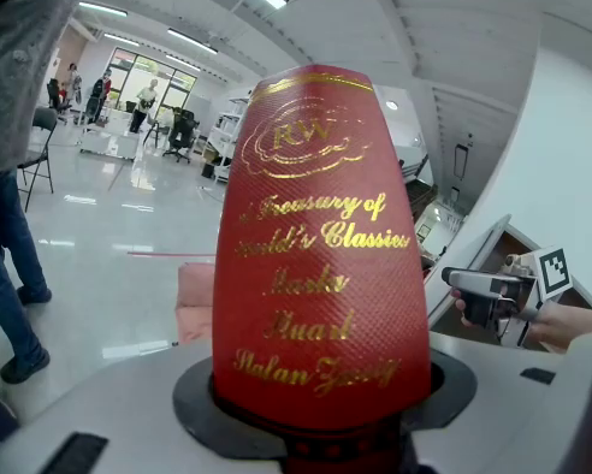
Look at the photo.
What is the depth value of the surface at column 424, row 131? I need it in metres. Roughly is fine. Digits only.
2.31
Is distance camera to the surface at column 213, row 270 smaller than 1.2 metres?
Yes.
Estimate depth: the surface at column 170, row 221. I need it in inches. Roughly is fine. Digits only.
73
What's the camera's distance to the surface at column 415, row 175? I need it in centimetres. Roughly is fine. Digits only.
543
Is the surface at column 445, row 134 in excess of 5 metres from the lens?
No.
